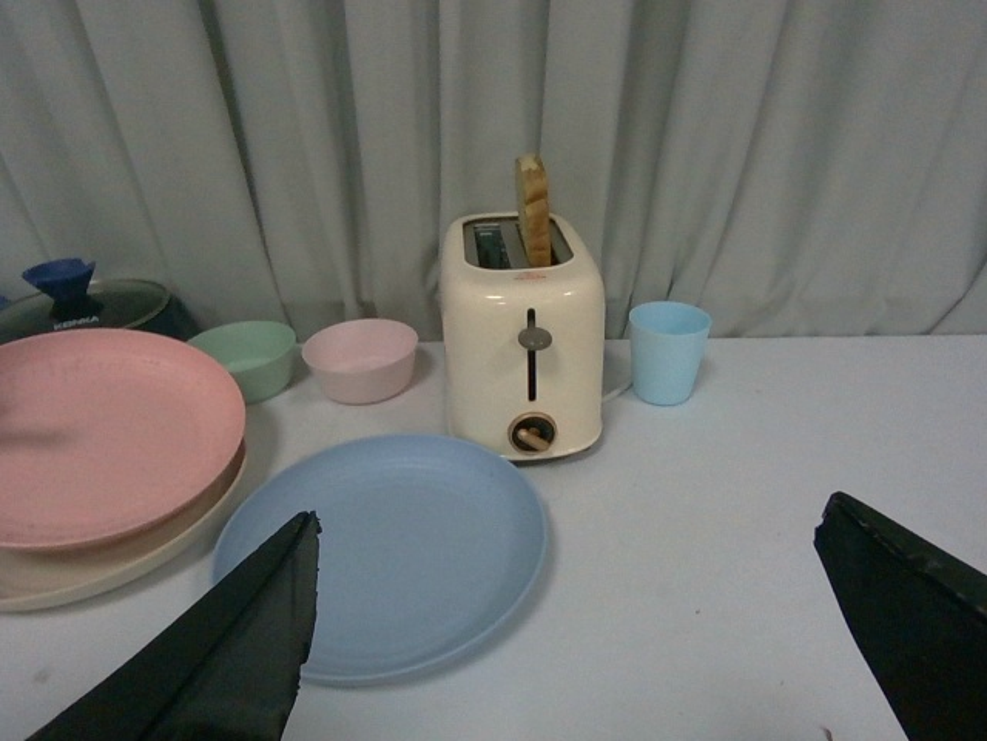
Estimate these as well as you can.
If this image were displayed normally, would the part of the pink plate located at (121, 420) show up on the left or right half?
a: right
b: left
b: left
Would a person facing the camera need to reach to their left to get the pink plate located at (121, 420)?
a: yes
b: no
b: no
